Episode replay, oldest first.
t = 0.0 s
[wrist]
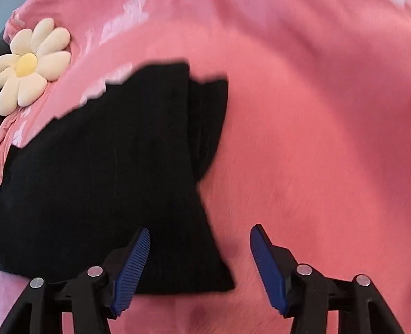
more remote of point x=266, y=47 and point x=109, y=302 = point x=266, y=47
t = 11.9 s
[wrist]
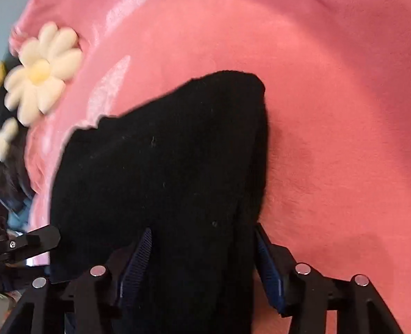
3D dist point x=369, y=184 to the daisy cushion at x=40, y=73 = 1161 mm
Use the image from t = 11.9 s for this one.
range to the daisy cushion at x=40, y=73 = 717 mm
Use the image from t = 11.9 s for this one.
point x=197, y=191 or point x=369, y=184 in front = point x=369, y=184
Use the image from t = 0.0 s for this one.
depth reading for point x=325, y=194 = 133 mm
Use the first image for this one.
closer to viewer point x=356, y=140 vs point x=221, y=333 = point x=221, y=333
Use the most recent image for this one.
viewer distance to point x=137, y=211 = 131 mm
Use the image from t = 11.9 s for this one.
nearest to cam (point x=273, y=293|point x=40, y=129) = point x=273, y=293
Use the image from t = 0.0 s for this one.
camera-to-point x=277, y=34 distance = 261 mm
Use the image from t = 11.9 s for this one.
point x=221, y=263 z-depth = 101 mm
